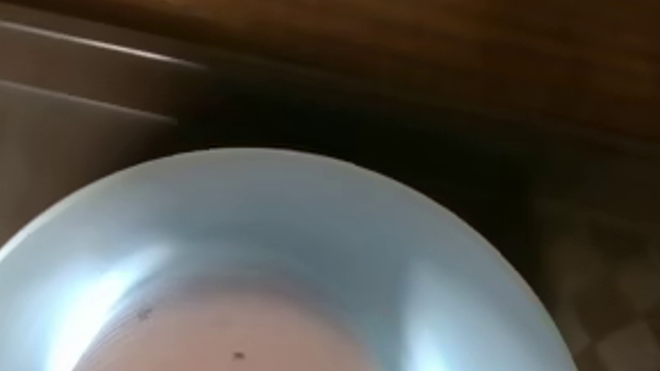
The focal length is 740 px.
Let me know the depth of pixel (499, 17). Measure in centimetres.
18.5
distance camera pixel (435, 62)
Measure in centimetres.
18.2
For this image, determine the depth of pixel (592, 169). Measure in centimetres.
17.9
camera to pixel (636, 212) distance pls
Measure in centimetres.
18.2
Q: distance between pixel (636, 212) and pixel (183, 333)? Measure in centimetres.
12.1
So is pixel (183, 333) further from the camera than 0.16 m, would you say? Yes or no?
no
